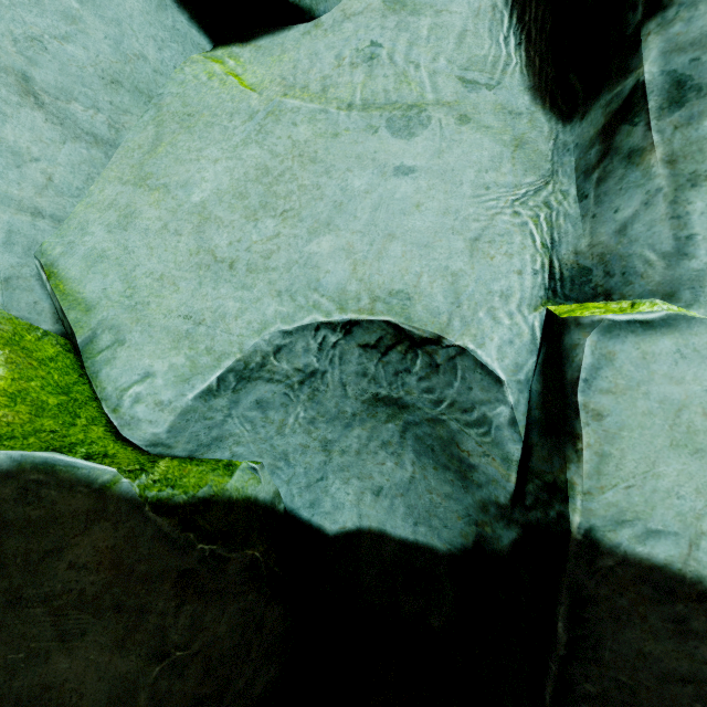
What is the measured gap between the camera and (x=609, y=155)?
102 centimetres

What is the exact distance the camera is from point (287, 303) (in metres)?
1.20

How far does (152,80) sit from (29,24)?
1.24ft

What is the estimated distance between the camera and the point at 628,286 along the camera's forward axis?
3.19 ft

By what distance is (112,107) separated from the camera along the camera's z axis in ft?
4.59

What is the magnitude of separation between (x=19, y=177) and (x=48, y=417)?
2.89ft

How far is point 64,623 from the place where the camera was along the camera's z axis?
3.35ft

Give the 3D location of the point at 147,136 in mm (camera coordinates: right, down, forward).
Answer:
(-830, -874, 1424)

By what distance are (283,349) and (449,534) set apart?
977 millimetres

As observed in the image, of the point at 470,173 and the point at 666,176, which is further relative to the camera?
the point at 470,173

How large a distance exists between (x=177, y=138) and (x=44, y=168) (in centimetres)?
49

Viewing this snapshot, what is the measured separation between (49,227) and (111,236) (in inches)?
10.1

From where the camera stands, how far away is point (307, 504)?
5.15ft

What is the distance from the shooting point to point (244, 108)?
1396 mm

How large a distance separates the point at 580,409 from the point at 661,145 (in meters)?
0.72

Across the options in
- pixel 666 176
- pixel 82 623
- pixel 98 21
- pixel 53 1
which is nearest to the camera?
pixel 666 176

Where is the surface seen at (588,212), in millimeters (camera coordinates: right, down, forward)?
(701, -421, 1056)

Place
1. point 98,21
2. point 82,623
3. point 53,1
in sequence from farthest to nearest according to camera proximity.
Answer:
point 98,21
point 53,1
point 82,623

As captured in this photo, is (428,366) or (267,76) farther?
(267,76)

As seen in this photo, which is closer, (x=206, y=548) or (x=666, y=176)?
(x=666, y=176)

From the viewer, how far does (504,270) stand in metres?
1.11

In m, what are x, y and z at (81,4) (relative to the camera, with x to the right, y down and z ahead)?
(-1.00, -1.27, 1.29)

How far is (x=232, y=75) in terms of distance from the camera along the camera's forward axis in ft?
4.90
